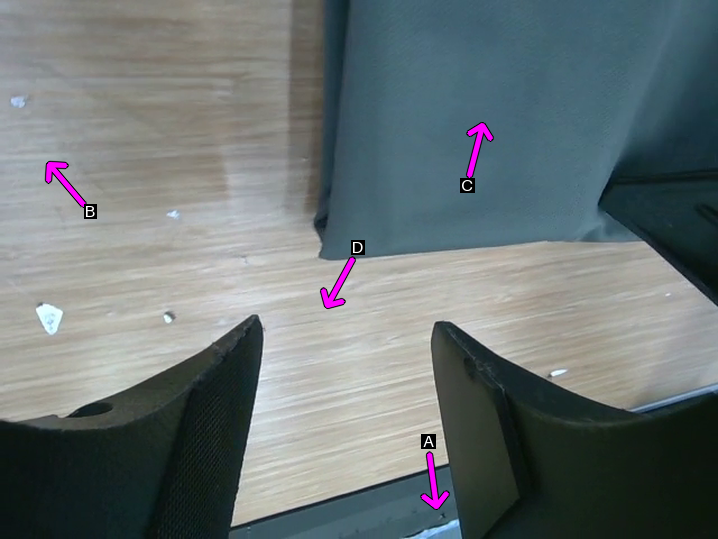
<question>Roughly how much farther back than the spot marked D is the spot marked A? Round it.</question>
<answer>19 centimeters</answer>
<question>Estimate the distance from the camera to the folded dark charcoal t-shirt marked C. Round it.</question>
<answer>17 centimeters</answer>
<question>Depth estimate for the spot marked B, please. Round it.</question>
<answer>15 centimeters</answer>
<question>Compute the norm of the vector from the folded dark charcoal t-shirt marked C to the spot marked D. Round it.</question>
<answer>12 centimeters</answer>
